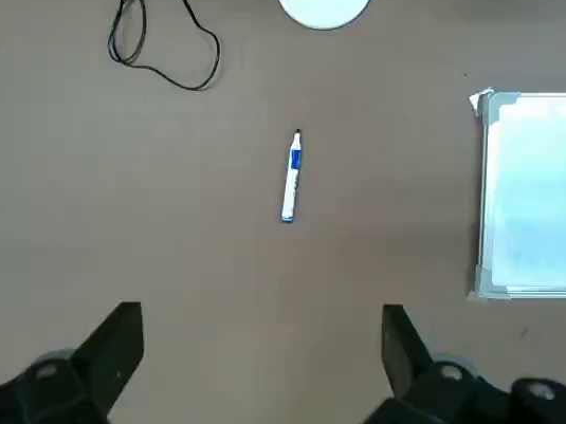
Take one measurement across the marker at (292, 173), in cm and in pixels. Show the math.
True size ≈ 13.6 cm
Edge pixels: (286, 222), (298, 129)
Size in the image = √((298 − 286)² + (222 − 129)²) = 94 px
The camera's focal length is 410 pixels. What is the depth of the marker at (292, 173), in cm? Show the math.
Distance from the camera = focal length × true size ÷ size in the image = 410 × 13.6 ÷ 94 = 59.3 cm
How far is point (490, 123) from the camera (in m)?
0.573
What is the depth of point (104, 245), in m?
0.622
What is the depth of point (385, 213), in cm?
60.2
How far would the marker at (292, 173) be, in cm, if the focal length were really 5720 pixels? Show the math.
Distance from the camera = focal length × true size ÷ size in the image = 5720 × 13.6 ÷ 94 = 827.6 cm
